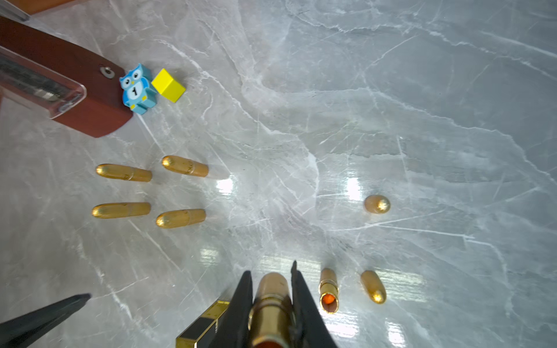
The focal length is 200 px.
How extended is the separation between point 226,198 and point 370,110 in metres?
0.215

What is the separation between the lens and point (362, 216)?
0.225 metres

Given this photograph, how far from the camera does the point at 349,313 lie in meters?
0.216

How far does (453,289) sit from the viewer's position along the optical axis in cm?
19.4

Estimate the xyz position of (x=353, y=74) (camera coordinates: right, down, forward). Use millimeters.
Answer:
(103, -114, 249)

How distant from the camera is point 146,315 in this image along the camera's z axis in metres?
0.283

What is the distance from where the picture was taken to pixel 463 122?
21.0 centimetres

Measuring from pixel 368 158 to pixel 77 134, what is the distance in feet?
1.687

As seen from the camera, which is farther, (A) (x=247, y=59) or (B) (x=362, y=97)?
(A) (x=247, y=59)

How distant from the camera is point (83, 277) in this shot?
32.4 cm

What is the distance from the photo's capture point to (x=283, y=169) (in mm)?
257

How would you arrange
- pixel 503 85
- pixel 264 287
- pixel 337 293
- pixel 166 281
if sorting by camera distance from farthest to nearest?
pixel 166 281 > pixel 503 85 > pixel 337 293 > pixel 264 287

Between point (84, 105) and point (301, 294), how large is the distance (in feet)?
1.294

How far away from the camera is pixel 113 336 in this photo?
0.294 metres

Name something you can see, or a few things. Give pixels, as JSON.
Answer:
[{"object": "gold lipstick tube", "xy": [271, 289]}]

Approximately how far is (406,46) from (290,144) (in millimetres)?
177

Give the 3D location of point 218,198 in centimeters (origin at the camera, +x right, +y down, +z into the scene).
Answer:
(-7.6, 3.7, 27.7)

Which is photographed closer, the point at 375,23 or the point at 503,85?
the point at 503,85
